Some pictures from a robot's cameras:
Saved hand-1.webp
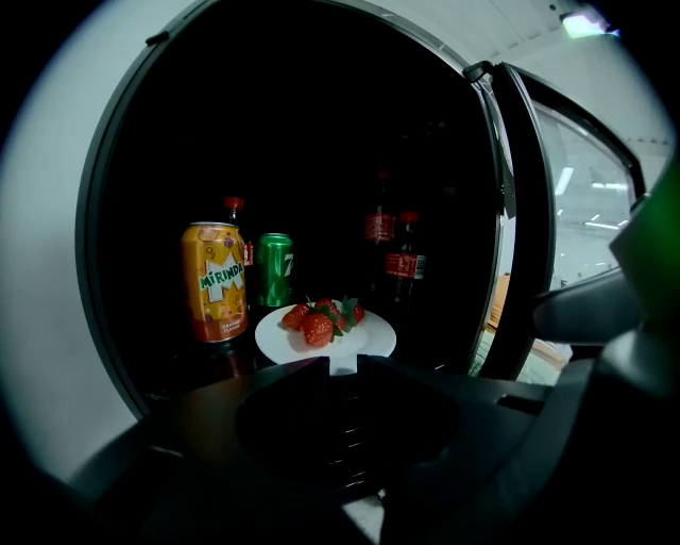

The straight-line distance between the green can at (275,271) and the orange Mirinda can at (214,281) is 112 mm.
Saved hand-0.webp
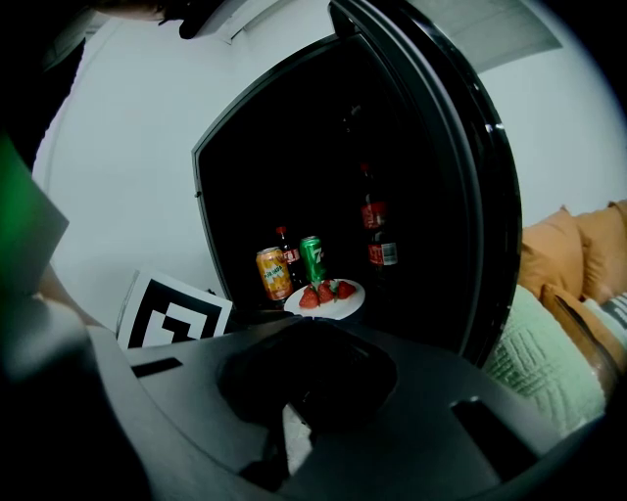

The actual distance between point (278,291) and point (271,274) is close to 40 mm.
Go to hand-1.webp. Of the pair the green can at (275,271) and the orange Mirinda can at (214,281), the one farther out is the green can.
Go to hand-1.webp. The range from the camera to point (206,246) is 110 mm.
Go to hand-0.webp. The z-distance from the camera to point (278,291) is 307 mm.
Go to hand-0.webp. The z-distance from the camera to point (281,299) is 310 mm.
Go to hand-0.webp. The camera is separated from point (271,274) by 301 mm.
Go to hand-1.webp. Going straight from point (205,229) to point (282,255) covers 124 mm.
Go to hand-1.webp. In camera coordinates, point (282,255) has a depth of 230 mm.
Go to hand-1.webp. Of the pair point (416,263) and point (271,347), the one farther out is point (416,263).
